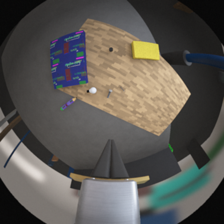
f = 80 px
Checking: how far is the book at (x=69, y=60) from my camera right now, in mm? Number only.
233
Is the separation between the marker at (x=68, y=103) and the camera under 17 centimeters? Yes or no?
No.
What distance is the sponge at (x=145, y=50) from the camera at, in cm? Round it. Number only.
22
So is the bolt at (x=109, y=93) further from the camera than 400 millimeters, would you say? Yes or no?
No.
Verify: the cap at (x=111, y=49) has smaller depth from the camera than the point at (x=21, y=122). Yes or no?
Yes.
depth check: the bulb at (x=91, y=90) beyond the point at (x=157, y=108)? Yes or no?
No.
